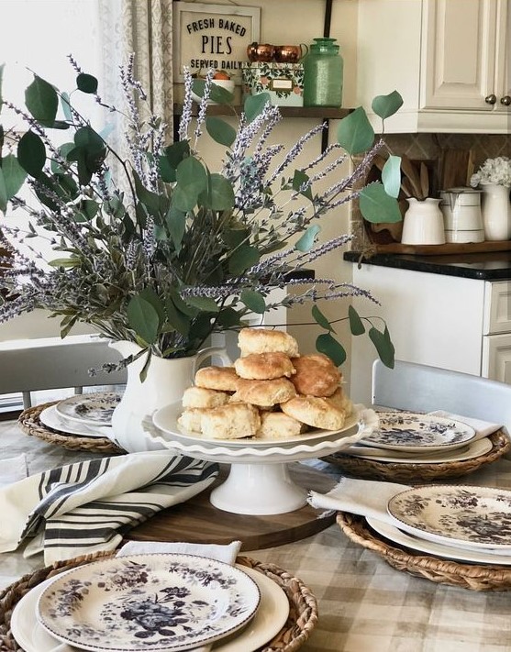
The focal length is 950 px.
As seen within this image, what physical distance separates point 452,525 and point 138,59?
2254 mm

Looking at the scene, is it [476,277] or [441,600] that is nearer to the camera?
[441,600]

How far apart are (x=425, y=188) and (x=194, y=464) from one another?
8.25 ft

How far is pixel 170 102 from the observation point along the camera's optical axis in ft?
10.2

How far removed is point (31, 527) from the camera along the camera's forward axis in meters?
1.17

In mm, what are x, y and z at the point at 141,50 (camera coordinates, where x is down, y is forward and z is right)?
(-878, 3039, -363)

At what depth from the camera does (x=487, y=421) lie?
5.99 ft

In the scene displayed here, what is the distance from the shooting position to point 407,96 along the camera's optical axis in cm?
333

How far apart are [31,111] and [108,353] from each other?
97cm

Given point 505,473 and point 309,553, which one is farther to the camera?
point 505,473

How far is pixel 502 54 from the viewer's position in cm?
344

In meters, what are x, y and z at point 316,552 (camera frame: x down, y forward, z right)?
(0.28, 1.17, 0.07)

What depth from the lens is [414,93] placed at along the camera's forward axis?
3.30 m

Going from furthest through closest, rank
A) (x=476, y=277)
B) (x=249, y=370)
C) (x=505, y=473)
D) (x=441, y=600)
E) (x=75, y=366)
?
(x=476, y=277) → (x=75, y=366) → (x=505, y=473) → (x=249, y=370) → (x=441, y=600)

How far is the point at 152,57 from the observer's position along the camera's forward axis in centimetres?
304

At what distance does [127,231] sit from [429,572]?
66 cm

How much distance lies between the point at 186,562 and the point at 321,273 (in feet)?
8.74

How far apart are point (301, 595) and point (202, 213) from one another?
611mm

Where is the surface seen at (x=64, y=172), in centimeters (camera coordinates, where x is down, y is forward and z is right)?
(-23, 140, -28)

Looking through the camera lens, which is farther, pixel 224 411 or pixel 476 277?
pixel 476 277

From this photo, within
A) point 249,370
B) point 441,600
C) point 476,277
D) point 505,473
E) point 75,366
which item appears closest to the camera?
point 441,600

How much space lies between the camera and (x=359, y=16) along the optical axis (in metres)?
3.54

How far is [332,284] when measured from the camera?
1.48 metres
